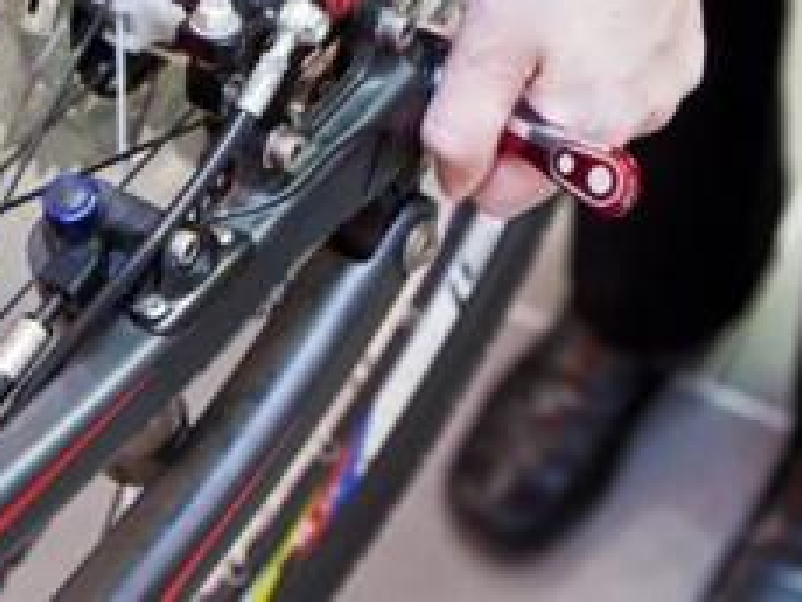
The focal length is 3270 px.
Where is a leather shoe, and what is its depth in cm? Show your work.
Pixel: (548, 439)
Edge pixels: (478, 540), (611, 348)
Apparent size = √((611 − 478)² + (540 − 348)²) = 234 px
Physical size ≈ 14.7 cm
Distance from the camera = focal length × physical size ÷ apparent size = 3270 × 14.7 ÷ 234 = 205.4 cm
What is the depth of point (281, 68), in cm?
123.3
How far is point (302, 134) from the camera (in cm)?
125.7
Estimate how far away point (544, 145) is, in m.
1.221
